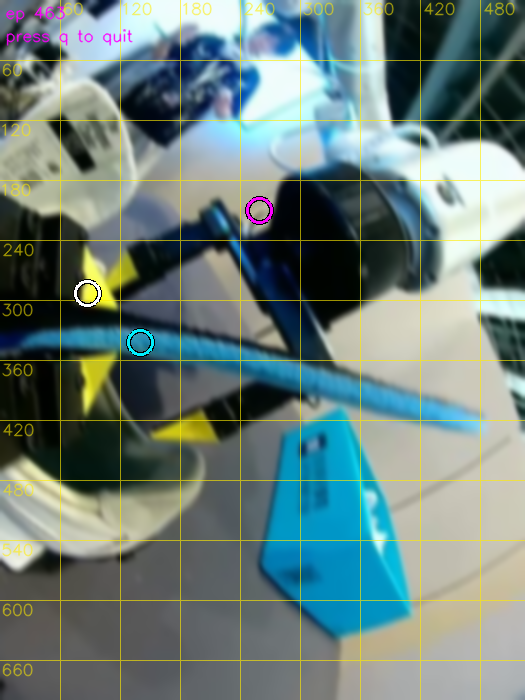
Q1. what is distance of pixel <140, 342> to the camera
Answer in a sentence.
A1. It's roughly 7.7 centimeters from the lens.

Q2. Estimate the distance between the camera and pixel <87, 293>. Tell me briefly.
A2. Close to 8.1 centimeters.

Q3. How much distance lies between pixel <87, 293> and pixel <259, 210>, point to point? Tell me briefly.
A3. Somewhere around 188.1 centimeters.

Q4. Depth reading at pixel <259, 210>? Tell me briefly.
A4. 175.7 centimeters or so.

